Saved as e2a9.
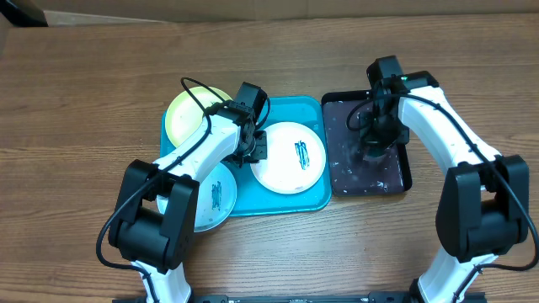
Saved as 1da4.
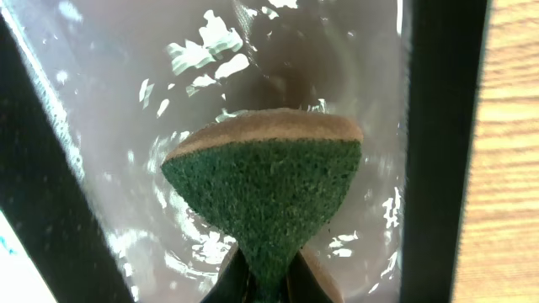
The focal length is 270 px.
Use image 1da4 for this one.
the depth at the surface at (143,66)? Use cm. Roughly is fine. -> 12
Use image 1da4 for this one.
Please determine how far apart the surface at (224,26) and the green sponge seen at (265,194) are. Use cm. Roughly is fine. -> 8
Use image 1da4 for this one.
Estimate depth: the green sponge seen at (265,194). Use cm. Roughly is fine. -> 7
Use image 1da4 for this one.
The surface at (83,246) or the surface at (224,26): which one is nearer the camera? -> surface at (224,26)
